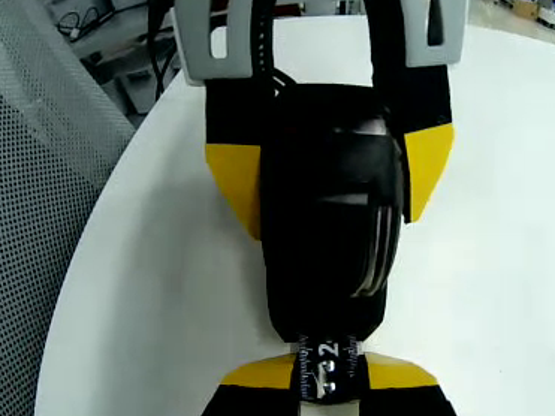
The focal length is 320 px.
Please compute the straight-line distance between the short exposed blade at (326, 376) and the spot at (458, 141).
a) 10.5 in
b) 7.2 in
Answer:
b) 7.2 in
Compute the depth of the short exposed blade at (326, 376) in camera coordinates.
a) 4.1 in
b) 8.8 in
Answer:
a) 4.1 in
Compute the depth difference, the spot at (483, 21) minus the spot at (458, 141).
a) 85.4 in
b) 44.3 in
c) 164.6 in
Answer:
a) 85.4 in
